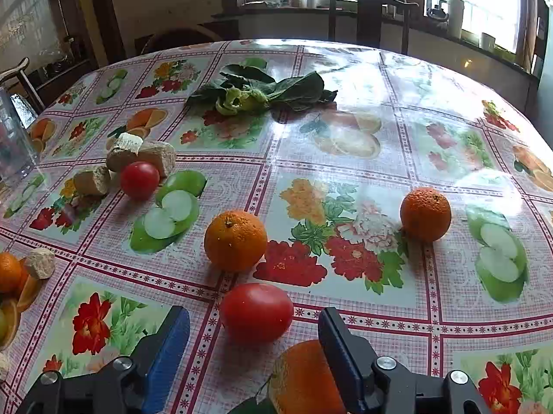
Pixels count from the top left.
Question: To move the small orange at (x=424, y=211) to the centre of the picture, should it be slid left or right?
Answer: left

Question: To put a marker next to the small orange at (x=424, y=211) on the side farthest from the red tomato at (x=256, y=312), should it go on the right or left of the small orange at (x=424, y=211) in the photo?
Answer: right

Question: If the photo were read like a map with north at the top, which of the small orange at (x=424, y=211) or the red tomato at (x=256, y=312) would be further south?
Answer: the red tomato

